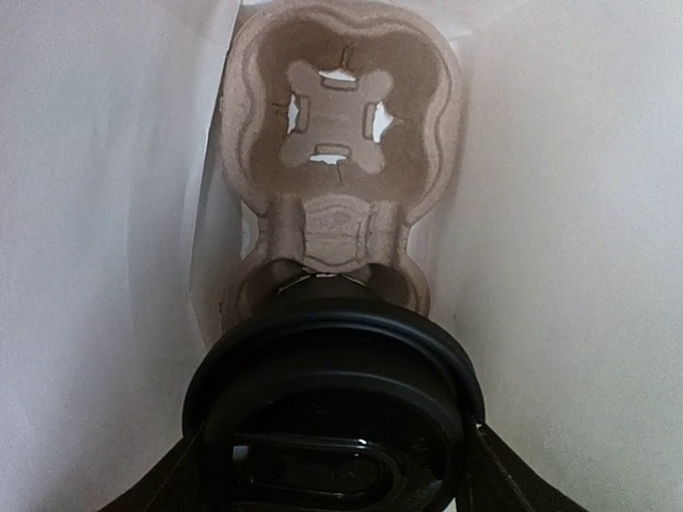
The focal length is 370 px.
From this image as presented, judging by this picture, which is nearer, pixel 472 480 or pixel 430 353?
pixel 472 480

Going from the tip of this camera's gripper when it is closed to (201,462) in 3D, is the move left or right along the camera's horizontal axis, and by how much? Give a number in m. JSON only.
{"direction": "left", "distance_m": 0.031}

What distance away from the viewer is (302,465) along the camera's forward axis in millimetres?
76

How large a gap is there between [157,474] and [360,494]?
1.91 inches

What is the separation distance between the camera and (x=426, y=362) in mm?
83

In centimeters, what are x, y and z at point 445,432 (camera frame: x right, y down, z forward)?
(2.5, 4.0, 7.3)

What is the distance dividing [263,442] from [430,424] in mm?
37

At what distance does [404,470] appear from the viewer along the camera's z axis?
0.075m

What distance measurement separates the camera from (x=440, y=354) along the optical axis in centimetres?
8.4

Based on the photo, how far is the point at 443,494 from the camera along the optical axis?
7.8 cm

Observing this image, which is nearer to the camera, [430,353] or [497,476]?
[497,476]

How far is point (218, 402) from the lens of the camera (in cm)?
7.7

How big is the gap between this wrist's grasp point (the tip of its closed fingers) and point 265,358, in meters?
0.035

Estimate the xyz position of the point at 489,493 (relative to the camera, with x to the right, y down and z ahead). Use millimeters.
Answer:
(31, 47, 57)

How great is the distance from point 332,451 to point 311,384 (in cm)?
1.8

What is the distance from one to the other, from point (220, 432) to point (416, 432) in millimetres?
44

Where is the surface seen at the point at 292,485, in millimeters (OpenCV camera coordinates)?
(-10, 57, 77)

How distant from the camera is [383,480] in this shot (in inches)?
3.01

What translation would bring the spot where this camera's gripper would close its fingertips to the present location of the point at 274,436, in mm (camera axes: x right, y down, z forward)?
(-14, -11, -19)

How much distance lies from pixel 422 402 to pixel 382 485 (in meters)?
0.026

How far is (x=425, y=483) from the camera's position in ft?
0.248

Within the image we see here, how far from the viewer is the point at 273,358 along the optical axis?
3.12 inches
